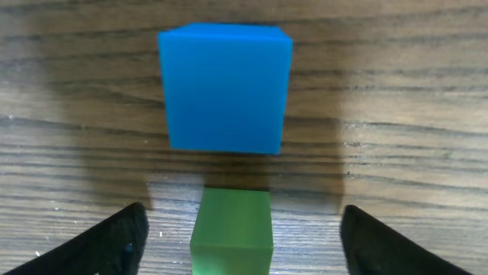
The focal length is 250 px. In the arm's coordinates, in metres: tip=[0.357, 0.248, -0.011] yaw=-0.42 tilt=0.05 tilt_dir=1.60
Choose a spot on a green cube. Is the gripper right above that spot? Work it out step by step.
Green cube: at (231, 221)
Where the gripper would land: (243, 216)
Error right in the image ≈ -0.004 m
Error up in the image ≈ 0.008 m
Image right, in the arm's axes = (cos(yaw), sin(yaw)) = (cos(-0.42), sin(-0.42)) = (0.913, -0.408)
Image up, in the arm's axes = (-sin(yaw), cos(yaw)) = (0.408, 0.913)
Move = error right * image right + error up * image up = -0.004 * (0.913, -0.408) + 0.008 * (0.408, 0.913) = (0.000, 0.009) m
Target = tip + move = (0.357, 0.248) + (0.000, 0.009) = (0.357, 0.257) m
Distance to move = sqrt(0.000^2 + 0.009^2) = 0.009 m
Lined up (within 0.02 m)? 0.009 < 0.02, so yes
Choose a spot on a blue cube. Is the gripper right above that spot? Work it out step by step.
Blue cube: at (225, 88)
Where the gripper would land: (243, 216)
Error right in the image ≈ -0.004 m
Error up in the image ≈ 0.057 m
Image right, in the arm's axes = (cos(yaw), sin(yaw)) = (cos(-0.42), sin(-0.42)) = (0.913, -0.408)
Image up, in the arm's axes = (-sin(yaw), cos(yaw)) = (0.408, 0.913)
Move = error right * image right + error up * image up = -0.004 * (0.913, -0.408) + 0.057 * (0.408, 0.913) = (0.020, 0.054) m
Target = tip + move = (0.357, 0.248) + (0.020, 0.054) = (0.377, 0.302) m
Distance to move = sqrt(0.020^2 + 0.054^2) = 0.058 m
Lined up (within 0.02 m)? 0.058 >= 0.02, so no
